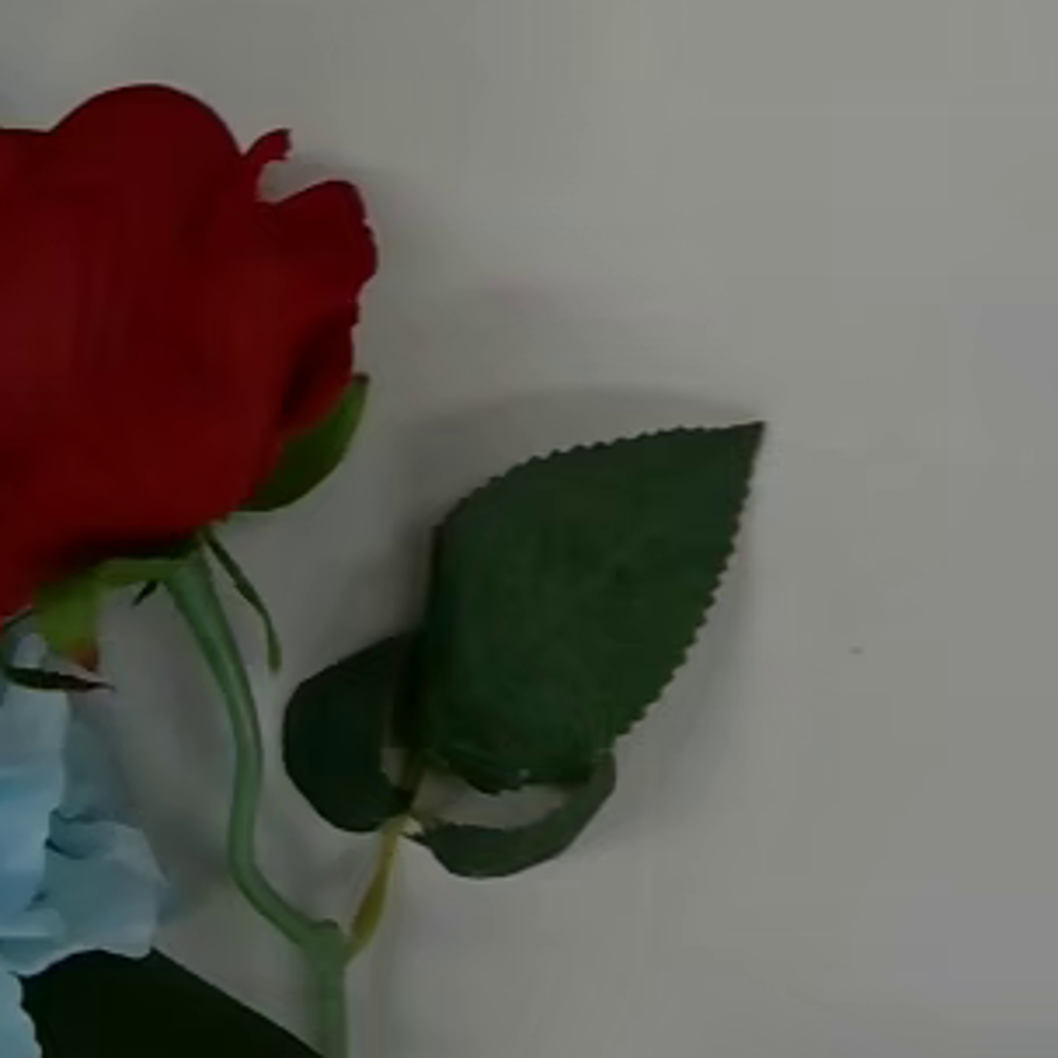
Query: From the camera's viewpoint, would 'go right of the large green leaf seen at (551, 614)' be a good hint for finding the red flower seen at (120, 321)?
Result: no
Query: Say the red flower seen at (120, 321) is blown leftward. Does it drift toward the edge or the middle of the image?
Result: the edge
Query: With y growing downward, would a filter keeping objects whose y is greater than the y of the red flower seen at (120, 321) keep the big green leaf seen at (335, 739)?
Result: yes
Query: Which direction, left or right in the image, do you nudge the large green leaf seen at (551, 614) to move it farther from the big green leaf seen at (335, 739)?
Result: right
Query: After flipping this image so top swaps with bottom, is the big green leaf seen at (335, 739) on the right or left?
Result: left
Query: Cropping slivers off the image's lower edge, which object is lost sooner, the big green leaf seen at (335, 739) or the red flower seen at (120, 321)?
Result: the big green leaf
